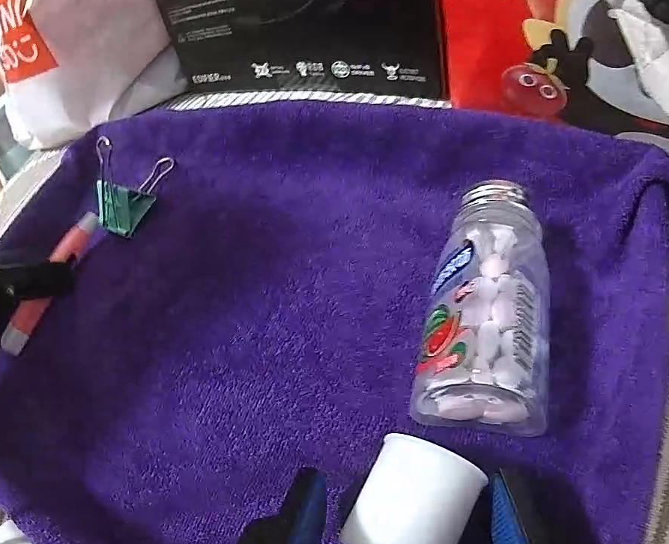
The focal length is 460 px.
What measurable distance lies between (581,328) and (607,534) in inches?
3.01

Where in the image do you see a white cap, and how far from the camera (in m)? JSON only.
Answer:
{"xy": [413, 509], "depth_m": 0.093}

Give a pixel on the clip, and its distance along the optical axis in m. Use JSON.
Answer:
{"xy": [125, 213], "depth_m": 0.231}

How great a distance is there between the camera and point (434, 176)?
18.8 cm

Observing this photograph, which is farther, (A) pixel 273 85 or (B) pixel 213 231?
(A) pixel 273 85

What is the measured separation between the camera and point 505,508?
8.6 cm

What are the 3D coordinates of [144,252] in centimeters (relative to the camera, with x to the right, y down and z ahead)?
(-9.7, -1.3, 22.2)

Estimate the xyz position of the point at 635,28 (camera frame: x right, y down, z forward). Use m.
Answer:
(0.100, -0.095, 0.123)

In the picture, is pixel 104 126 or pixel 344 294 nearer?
pixel 344 294

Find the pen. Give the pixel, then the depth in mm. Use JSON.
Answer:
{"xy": [28, 318], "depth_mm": 210}

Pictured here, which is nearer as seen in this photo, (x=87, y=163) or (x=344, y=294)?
(x=344, y=294)

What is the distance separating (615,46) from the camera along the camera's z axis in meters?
0.156

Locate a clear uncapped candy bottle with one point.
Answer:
(488, 318)

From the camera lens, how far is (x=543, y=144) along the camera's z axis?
159 millimetres

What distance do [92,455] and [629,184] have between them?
0.226m

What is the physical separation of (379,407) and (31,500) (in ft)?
0.416

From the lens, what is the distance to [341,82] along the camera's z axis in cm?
28.2

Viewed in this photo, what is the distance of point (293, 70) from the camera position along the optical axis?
291 mm

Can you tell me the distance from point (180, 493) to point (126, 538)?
0.026 meters

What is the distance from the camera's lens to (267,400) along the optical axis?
150 mm

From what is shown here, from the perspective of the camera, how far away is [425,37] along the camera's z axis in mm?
231

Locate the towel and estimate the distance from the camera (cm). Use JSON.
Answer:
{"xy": [219, 378], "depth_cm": 16.1}
